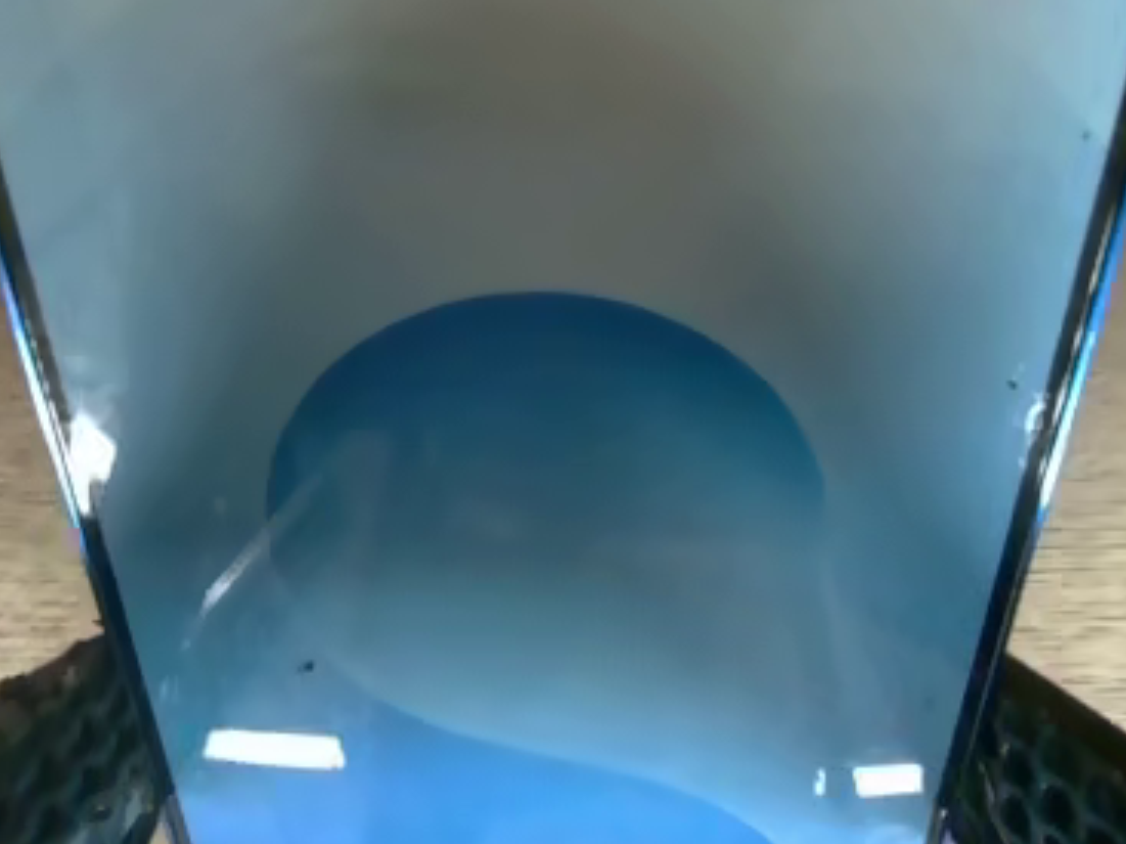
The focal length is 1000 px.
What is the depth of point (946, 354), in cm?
7.0
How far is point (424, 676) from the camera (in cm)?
8.5
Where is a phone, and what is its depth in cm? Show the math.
Pixel: (541, 253)
Endpoints: (23, 366), (1087, 366)
Size in the image = 1087 - 23 = 1064 px
Physical size ≈ 7.7 cm
Depth = focal length · physical size / size in the image = 1000 · 7.7 / 1064 = 7.2 cm
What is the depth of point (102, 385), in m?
0.073
